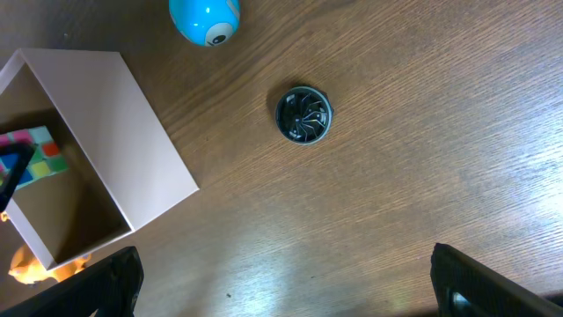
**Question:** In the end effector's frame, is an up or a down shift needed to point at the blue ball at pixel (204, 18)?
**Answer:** up

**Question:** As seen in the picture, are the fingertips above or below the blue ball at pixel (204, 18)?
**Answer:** below

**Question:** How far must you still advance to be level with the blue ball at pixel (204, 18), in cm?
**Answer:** 18.4 centimeters

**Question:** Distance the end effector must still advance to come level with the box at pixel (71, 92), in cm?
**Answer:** 19.1 centimeters

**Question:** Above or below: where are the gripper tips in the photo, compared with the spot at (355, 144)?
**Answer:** below

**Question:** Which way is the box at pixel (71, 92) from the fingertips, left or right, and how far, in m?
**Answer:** left by 0.194 meters

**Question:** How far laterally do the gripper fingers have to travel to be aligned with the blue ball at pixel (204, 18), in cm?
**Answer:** left by 6.2 centimeters

